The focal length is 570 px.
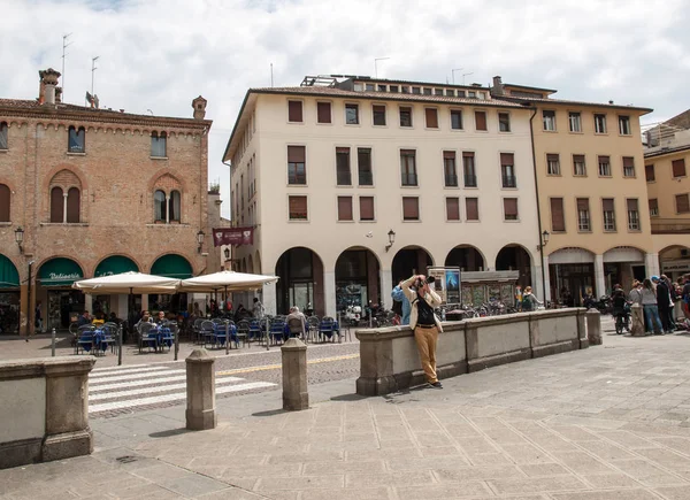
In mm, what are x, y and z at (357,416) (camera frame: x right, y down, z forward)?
(154, 2128, 7289)

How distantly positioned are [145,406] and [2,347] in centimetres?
1544

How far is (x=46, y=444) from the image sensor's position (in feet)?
18.4

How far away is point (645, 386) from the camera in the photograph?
8.45m

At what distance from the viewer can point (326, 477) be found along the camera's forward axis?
4945mm

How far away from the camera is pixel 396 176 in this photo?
33.3 m

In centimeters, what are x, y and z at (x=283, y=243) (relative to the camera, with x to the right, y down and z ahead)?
(-333, -37, 3088)

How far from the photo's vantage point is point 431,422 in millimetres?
6770

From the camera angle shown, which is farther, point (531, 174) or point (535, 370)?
point (531, 174)

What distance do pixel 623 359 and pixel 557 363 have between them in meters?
1.48

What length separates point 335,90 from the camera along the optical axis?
34250mm

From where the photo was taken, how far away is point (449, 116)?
115ft

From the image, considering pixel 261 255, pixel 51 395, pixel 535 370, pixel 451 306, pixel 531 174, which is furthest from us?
pixel 531 174

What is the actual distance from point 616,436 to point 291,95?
28.6m

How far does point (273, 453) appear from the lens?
226 inches

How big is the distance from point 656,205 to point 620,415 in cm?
4346

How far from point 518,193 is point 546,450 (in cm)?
3210

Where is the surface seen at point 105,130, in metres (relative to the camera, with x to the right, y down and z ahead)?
(-11.92, -5.94, 28.39)

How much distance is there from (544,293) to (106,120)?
26.4 metres

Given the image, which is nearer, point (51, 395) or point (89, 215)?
point (51, 395)

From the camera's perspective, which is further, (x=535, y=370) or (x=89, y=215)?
(x=89, y=215)

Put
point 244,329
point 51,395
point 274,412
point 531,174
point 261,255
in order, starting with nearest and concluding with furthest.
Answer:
point 51,395
point 274,412
point 244,329
point 261,255
point 531,174

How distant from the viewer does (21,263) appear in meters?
26.7
